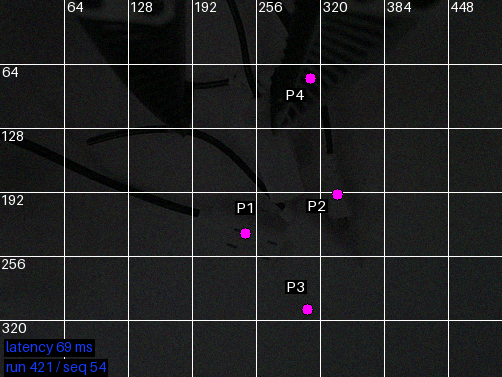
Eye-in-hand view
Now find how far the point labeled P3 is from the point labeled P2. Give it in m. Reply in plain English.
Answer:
The distance is about 0.093 m.
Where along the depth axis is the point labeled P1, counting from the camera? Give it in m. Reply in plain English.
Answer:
Around 0.191 m.
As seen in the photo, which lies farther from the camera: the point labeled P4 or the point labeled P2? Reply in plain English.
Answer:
The point labeled P2 is the more distant one.
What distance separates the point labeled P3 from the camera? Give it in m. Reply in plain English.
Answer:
Approximately 0.236 m.
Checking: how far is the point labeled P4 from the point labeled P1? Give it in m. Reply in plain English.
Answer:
roughly 0.107 m
